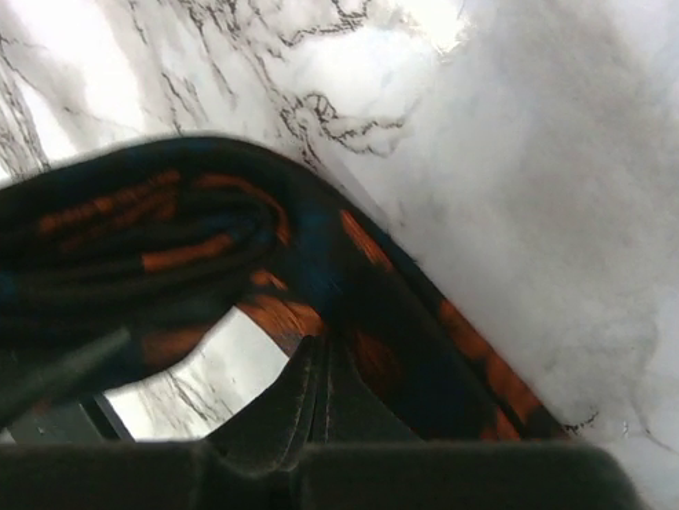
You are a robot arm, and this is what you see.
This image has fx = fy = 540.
**Question:** What distance separates point <459, 29> from the camera (cm)? Number only.
**Answer:** 10.7

**Question:** Depth estimate for point <335, 226>, please. Use cm. Number only.
**Answer:** 13.3

**Question:** Could you work out the distance between point <280, 201> and point <13, 321> (cm)? Number only.
**Answer:** 6.5

**Question:** Which is closer to the camera if you compare point <455, 455> and point <200, 161>?
**Answer:** point <455, 455>

**Question:** Find the distance between point <664, 461> and the camera. Use cm. Number only.
**Answer:** 10.9

**Question:** Is point <280, 201> more distant from the camera than 20 cm?
**Answer:** Nope

**Question:** please estimate depth for point <13, 321>
Use cm. Number only.
**Answer:** 8.5

